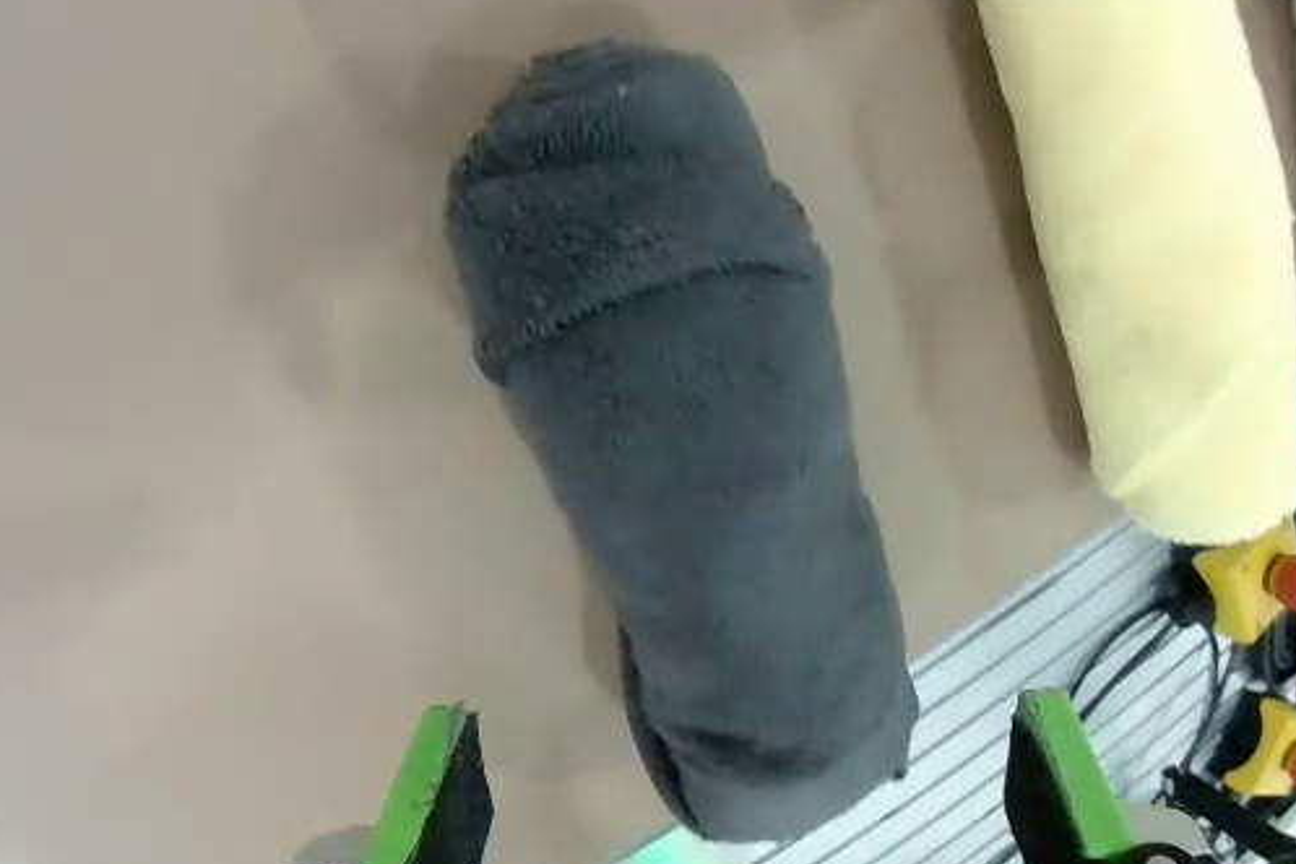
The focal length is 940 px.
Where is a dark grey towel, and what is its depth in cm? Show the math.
Position in the image: (672, 420)
Endpoints: (556, 494), (844, 374)
Size in the image = √((844 − 556)² + (494 − 374)²) = 312 px
Actual size ≈ 6.9 cm
Distance from the camera = focal length × actual size ÷ size in the image = 940 × 6.9 ÷ 312 = 20.8 cm
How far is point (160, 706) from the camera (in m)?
0.227
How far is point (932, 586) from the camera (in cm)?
32.5
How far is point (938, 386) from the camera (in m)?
0.302
